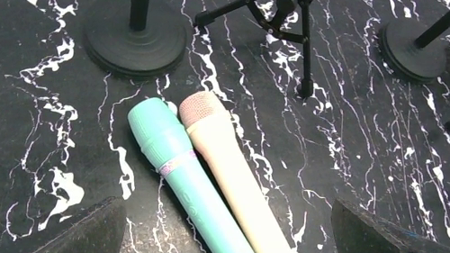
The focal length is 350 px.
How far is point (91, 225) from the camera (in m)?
0.113
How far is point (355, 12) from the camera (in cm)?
51.7
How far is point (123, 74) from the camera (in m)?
0.366
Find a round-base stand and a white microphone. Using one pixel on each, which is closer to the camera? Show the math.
Round-base stand: pixel (416, 65), depth ≈ 49.3 cm
White microphone: pixel (206, 119), depth ≈ 33.0 cm
Comparison: 33.0 < 49.3
Closer to the camera: white microphone
